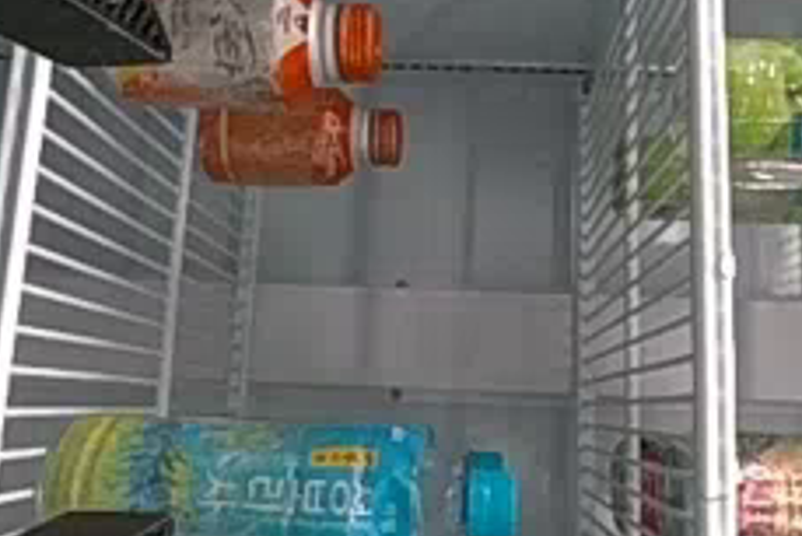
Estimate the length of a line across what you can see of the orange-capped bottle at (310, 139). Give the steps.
True size ~ 13.3 cm
Endpoints: (200, 158), (404, 124)
Size in the image = sqrt((404 - 200)**2 + (158 - 124)**2) = 207 px
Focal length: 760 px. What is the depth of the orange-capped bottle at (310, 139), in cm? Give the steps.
Distance from the camera = focal length * true size / size in the image = 760 * 13.3 / 207 = 48.8 cm
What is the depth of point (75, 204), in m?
0.644
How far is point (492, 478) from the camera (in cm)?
34.4
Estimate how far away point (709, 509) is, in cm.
28.5
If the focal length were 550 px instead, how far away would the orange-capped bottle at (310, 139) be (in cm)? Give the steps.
Distance from the camera = focal length * true size / size in the image = 550 * 13.3 / 207 = 35.3 cm
